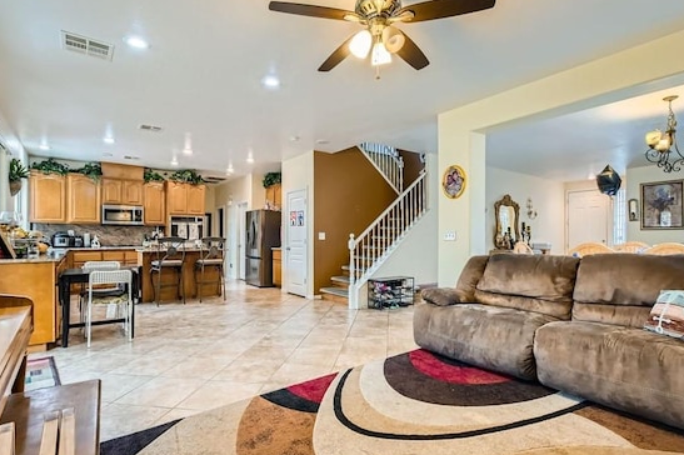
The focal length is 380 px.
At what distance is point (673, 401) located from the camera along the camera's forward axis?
83.5 inches

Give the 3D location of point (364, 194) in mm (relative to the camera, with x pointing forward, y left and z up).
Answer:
(7576, -440, 655)

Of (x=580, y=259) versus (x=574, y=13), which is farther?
(x=580, y=259)

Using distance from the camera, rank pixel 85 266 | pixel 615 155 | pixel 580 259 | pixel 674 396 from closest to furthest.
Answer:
pixel 674 396
pixel 580 259
pixel 85 266
pixel 615 155

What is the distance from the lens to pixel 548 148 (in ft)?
22.0

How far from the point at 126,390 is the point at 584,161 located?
851cm

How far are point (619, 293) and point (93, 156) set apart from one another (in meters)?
8.35

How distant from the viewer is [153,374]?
298cm

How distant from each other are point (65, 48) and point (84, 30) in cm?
41

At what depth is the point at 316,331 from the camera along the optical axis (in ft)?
14.5

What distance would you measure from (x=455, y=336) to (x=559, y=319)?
841 millimetres

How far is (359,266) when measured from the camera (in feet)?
22.2

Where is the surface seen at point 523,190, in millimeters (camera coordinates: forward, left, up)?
(9347, -4396, 890)

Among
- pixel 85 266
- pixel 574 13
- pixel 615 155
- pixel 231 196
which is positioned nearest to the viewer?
pixel 574 13

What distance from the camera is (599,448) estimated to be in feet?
6.53

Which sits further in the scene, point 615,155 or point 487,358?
point 615,155

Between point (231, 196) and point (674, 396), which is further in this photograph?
point (231, 196)

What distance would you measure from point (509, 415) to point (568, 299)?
4.49 ft

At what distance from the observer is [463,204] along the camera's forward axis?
14.9 feet

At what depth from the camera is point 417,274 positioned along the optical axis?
674cm

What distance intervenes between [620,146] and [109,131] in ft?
26.8

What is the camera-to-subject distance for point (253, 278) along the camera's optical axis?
8.57m

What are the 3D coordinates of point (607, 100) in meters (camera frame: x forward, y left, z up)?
(3.56, -2.43, 1.16)
